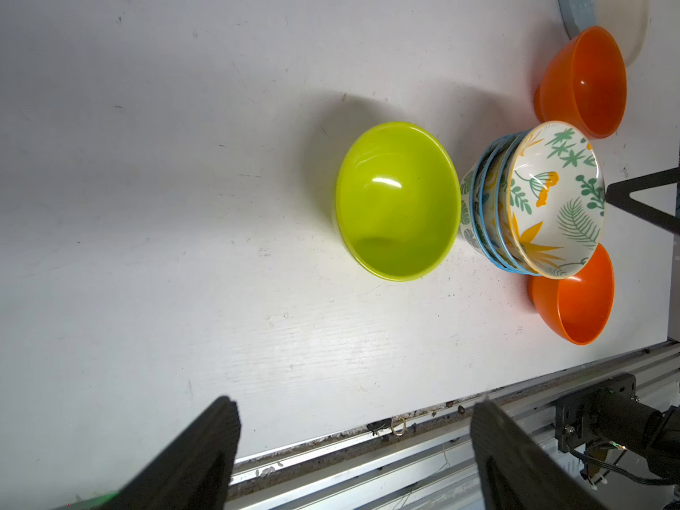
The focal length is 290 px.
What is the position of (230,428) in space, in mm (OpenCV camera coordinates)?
(-34, 51, 94)

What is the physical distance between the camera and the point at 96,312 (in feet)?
0.647

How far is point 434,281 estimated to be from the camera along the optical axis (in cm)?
29.3

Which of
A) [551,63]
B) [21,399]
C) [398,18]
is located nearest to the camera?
[21,399]

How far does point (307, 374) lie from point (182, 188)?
168 mm

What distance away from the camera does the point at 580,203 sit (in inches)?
9.77

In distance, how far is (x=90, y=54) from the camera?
187mm

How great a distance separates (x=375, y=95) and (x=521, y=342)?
0.322 meters

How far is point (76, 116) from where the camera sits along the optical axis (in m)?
0.187

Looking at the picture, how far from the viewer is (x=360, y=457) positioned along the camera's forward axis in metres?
0.278

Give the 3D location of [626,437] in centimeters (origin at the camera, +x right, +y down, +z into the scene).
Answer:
(38.6, 23.0, 36.1)

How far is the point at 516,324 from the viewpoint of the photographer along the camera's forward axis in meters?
0.341

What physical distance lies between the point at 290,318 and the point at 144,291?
103mm

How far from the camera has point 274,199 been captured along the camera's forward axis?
0.232m

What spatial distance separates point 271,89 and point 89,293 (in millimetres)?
182

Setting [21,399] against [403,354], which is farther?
[403,354]

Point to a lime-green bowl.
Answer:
[396,201]

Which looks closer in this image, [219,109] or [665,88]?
[219,109]
